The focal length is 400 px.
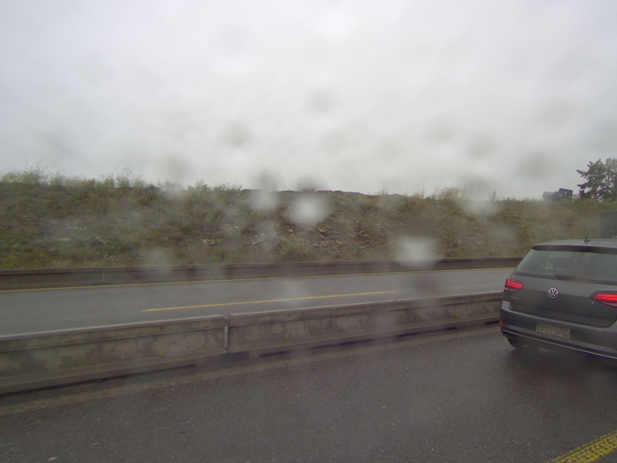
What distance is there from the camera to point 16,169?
19.4 metres

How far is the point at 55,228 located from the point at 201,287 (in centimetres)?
1117

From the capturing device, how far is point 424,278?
1252 cm

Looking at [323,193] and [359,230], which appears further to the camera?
[323,193]

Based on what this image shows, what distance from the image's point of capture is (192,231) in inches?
788

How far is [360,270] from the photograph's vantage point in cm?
1447

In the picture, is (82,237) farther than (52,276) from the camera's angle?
Yes

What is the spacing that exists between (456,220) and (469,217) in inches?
79.9

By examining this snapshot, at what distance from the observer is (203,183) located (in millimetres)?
24328

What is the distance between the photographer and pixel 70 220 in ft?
59.5

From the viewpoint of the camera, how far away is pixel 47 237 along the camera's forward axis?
16.7 metres

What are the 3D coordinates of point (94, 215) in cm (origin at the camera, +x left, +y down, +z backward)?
(982, -71, -1877)

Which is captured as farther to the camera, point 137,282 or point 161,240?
point 161,240

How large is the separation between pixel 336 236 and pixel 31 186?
15.2 metres

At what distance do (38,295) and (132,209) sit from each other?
11.6 metres

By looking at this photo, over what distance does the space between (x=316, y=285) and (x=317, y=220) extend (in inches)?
541

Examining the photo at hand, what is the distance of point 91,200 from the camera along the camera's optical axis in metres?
19.0

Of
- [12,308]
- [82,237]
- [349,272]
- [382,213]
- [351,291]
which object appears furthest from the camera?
[382,213]

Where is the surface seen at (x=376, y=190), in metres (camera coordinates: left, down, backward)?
(-5.65, -3.25, -32.96)

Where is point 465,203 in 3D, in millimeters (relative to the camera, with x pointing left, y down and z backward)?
(-13776, -2396, -34555)

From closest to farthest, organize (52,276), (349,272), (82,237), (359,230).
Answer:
(52,276) → (349,272) → (82,237) → (359,230)

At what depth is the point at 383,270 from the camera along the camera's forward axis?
14.7m

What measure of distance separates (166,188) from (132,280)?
1263 centimetres
